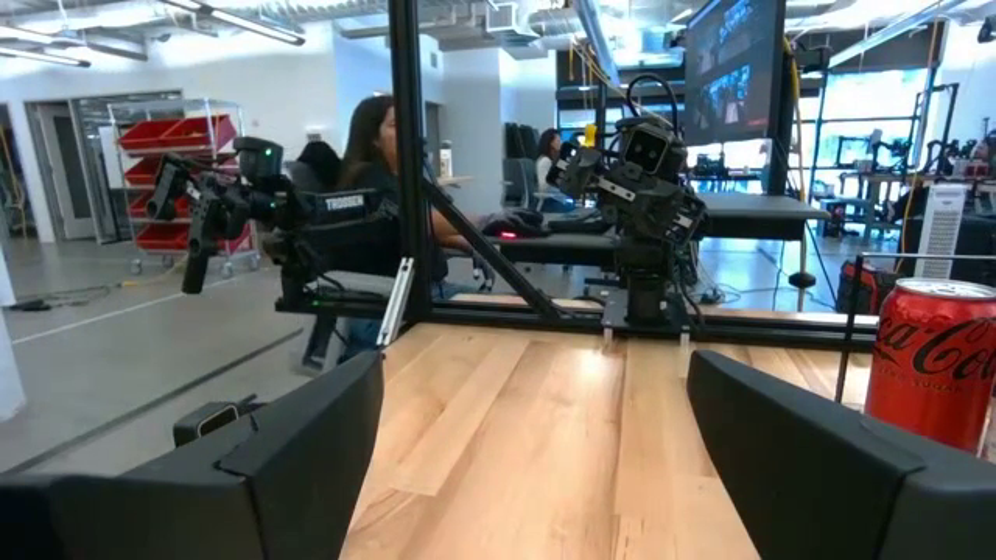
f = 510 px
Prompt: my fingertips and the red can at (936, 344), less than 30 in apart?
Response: yes

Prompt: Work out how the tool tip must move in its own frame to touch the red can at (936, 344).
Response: 11.2 in right / 4.0 in down / 8.0 in forward

